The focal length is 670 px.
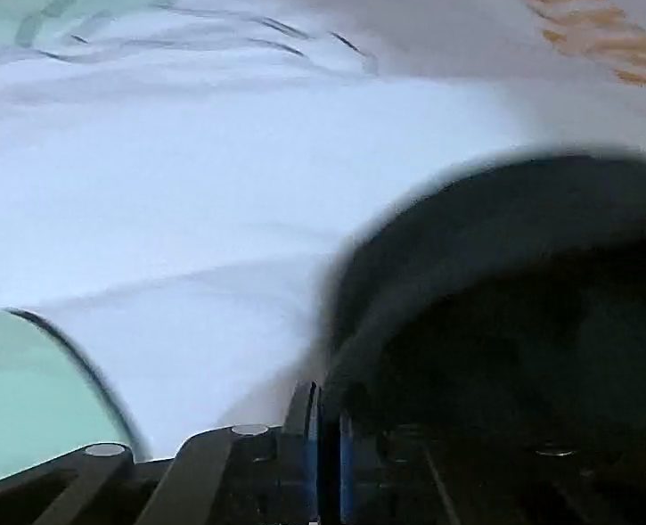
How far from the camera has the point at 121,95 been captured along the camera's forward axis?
0.332m

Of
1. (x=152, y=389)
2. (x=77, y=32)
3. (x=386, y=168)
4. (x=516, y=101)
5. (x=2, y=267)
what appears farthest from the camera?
(x=77, y=32)

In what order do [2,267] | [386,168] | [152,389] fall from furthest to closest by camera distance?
1. [386,168]
2. [2,267]
3. [152,389]

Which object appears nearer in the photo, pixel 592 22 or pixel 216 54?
pixel 216 54

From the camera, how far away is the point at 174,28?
15.85 inches

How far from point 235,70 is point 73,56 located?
11.0cm

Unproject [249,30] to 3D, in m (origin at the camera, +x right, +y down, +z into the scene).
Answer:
(-0.047, -0.146, 0.399)

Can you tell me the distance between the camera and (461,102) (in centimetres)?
33.2

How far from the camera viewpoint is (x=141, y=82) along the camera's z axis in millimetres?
343

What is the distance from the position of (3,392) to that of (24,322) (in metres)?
0.031

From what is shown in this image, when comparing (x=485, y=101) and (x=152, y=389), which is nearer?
(x=152, y=389)

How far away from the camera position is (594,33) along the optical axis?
44.9cm

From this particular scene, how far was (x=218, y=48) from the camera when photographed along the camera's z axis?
37.6cm

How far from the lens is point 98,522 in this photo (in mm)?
78

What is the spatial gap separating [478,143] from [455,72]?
0.077 m

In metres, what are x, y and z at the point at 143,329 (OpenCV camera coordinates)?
(-0.060, 0.023, 0.217)

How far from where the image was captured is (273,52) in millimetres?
372

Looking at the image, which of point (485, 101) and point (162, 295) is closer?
point (162, 295)

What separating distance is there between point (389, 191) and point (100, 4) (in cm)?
30.0

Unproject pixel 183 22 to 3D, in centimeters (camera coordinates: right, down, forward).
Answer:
(-9.2, -15.7, 40.9)

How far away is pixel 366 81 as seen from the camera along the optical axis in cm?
34.4

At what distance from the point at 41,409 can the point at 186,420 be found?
47 millimetres

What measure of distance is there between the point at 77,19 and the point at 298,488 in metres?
0.416
